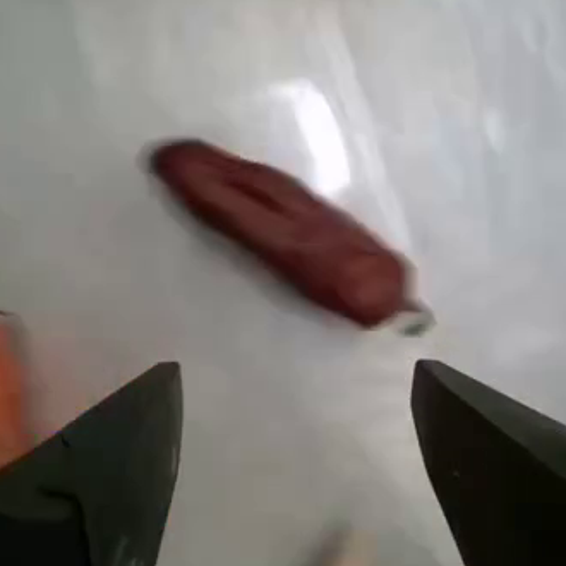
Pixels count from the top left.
Q1. How far should the jaws open to grab the dark red toy chili pepper located at (252,203)? Report lengths in centimeters.
A1. 3.4

Q2. How long is the dark red toy chili pepper located at (252,203) physically? Report lengths in centimeters.
A2. 12.2

Q3. The dark red toy chili pepper located at (252,203) — depth? Report lengths in centimeters.
A3. 23.5

